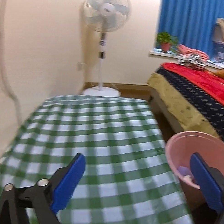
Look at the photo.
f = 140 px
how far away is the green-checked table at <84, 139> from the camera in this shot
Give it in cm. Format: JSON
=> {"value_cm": 39.1}
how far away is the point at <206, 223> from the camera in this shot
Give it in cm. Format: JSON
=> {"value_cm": 33.2}
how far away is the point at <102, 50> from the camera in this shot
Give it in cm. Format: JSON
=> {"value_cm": 125.3}
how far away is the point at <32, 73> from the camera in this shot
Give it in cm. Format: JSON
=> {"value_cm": 47.7}
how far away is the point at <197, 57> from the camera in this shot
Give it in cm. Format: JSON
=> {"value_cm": 84.4}
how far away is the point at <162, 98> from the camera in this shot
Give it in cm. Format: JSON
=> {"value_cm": 94.7}
